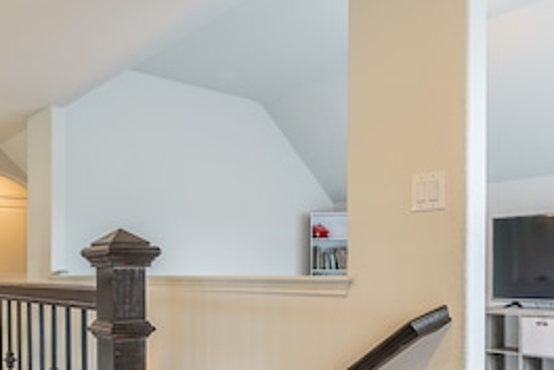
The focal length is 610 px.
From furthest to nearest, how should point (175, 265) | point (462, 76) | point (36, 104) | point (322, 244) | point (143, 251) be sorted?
point (322, 244)
point (175, 265)
point (36, 104)
point (462, 76)
point (143, 251)

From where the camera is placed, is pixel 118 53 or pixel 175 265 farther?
pixel 175 265

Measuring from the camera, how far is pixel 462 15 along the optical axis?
1.84 meters

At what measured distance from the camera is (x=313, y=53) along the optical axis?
4.91m

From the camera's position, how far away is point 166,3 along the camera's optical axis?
2.89 meters

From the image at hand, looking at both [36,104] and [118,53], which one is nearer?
[118,53]

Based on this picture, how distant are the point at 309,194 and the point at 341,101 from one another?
1.35 m

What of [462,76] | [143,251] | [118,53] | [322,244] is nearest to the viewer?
[143,251]

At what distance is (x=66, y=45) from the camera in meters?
3.32

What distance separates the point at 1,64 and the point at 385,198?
265cm

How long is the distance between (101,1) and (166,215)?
8.93 ft

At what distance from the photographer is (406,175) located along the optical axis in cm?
191

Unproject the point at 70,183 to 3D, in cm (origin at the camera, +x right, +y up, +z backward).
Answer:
(-162, 0, -463)

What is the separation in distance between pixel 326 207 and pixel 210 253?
1.74 metres

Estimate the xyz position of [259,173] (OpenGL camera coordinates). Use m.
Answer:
(-0.21, 0.09, -6.18)

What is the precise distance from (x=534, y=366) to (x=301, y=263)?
7.95 ft

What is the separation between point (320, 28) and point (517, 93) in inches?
64.6

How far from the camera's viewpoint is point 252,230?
6.04 meters

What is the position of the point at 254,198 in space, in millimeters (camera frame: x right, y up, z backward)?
(-245, -161, -6124)

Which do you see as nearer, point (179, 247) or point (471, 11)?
point (471, 11)

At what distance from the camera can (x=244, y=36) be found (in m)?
4.54

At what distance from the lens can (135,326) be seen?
3.77 feet

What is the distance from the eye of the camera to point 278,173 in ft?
20.9
